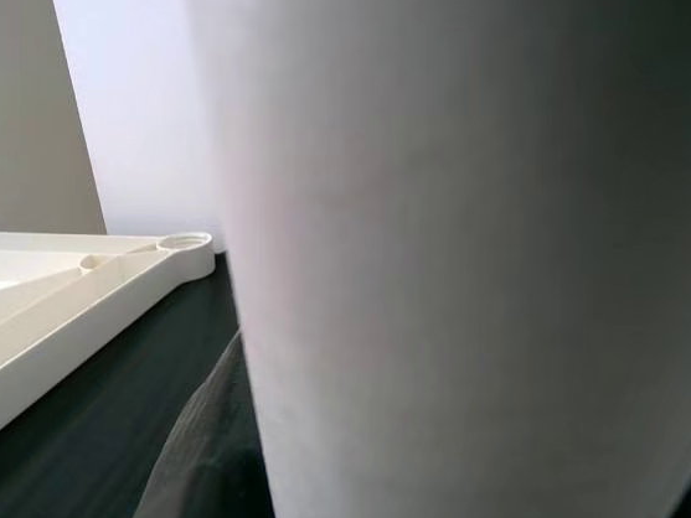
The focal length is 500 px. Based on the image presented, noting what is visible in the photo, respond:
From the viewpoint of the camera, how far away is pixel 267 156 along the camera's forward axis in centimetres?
4.7

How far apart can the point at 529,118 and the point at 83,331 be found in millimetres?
379

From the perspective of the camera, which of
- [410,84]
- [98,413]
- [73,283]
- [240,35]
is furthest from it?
[73,283]

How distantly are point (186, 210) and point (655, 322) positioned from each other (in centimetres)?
55.3

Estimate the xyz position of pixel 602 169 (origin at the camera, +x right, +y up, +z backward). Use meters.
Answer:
(0.020, 0.007, -0.037)

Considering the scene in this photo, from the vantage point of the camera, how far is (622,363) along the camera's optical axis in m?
0.045

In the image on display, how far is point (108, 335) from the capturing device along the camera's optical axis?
382 mm

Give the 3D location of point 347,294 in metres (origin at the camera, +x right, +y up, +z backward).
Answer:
(0.000, -0.003, -0.048)

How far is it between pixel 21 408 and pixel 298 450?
0.316 m

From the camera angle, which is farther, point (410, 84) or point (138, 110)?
point (138, 110)

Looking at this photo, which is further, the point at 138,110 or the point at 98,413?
the point at 138,110

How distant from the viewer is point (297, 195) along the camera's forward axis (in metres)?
0.047

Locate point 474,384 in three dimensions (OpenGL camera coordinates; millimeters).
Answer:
(12, -12, -47)

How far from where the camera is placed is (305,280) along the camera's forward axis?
50 mm

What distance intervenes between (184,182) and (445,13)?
1.786ft

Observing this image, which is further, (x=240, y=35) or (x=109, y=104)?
(x=109, y=104)

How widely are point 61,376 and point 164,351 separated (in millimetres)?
67

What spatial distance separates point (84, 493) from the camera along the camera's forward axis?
23.5 centimetres

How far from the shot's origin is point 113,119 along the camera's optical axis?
546 mm

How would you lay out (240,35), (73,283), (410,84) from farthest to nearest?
(73,283)
(240,35)
(410,84)

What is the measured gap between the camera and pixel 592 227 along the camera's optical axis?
0.040 metres

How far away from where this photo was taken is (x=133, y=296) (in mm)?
414

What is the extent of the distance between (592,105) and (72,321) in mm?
376
